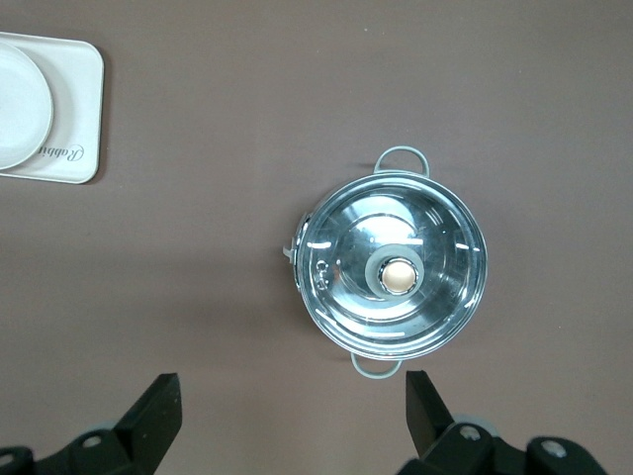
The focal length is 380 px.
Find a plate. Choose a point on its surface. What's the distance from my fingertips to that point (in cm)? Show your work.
Where the fingertips would meet: pixel (293, 378), depth ~ 16.4 cm
Plate: pixel (20, 109), depth ~ 60.5 cm
Forward = object depth - fingertip depth = 60.5 - 16.4 = 44.1 cm
Right of the fingertips ~ -46.6 cm
Down from the fingertips ~ -26.7 cm
Total distance = sqrt(forward**2 + right**2 + down**2) = sqrt(44.1**2 + (-46.6)**2 + (-26.7)**2) = 69.5 cm
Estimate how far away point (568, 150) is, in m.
0.593
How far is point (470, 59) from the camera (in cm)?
58.7
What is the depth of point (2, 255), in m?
0.630
